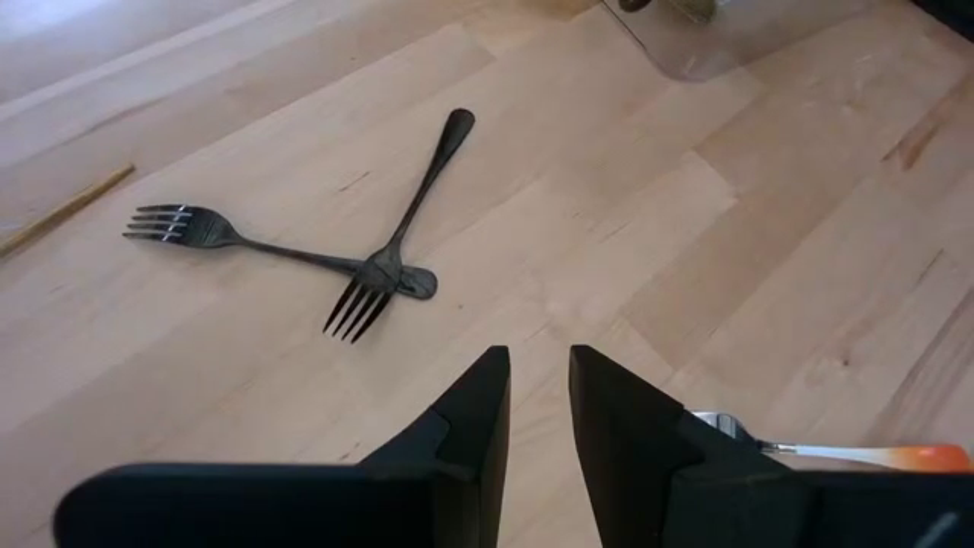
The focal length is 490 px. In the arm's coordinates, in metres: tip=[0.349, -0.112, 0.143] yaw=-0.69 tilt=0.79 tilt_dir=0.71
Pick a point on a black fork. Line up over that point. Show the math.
Black fork: at (376, 279)
Going straight down, the gripper lands at: (461, 443)
Error right in the picture ≈ -0.050 m
Error up in the picture ≈ 0.086 m
Picture right, in the arm's axes = (cos(yaw), sin(yaw)) = (cos(-0.69), sin(-0.69)) = (0.771, -0.637)
Picture up, in the arm's axes = (-sin(yaw), cos(yaw)) = (0.637, 0.771)
Move = error right × picture right + error up × picture up = -0.050 × (0.771, -0.637) + 0.086 × (0.637, 0.771) = (0.016, 0.098) m
Target = tip + move = (0.349, -0.112) + (0.016, 0.098) = (0.365, -0.014) m
Length of the move = √(0.016² + 0.098²) = 0.099 m
Lined up before the move (within 0.02 m)? 0.099 ≥ 0.02, so no
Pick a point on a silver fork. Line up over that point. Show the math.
Silver fork: at (184, 226)
Going straight down, the gripper lands at: (461, 443)
Error right in the picture ≈ -0.154 m
Error up in the picture ≈ 0.109 m
Picture right, in the arm's axes = (cos(yaw), sin(yaw)) = (cos(-0.69), sin(-0.69)) = (0.771, -0.637)
Picture up, in the arm's axes = (-sin(yaw), cos(yaw)) = (0.637, 0.771)
Move = error right × picture right + error up × picture up = -0.154 × (0.771, -0.637) + 0.109 × (0.637, 0.771) = (-0.049, 0.182) m
Target = tip + move = (0.349, -0.112) + (-0.049, 0.182) = (0.300, 0.070) m
Length of the move = √((-0.049)² + 0.182²) = 0.188 m
Lined up before the move (within 0.02 m)? 0.188 ≥ 0.02, so no
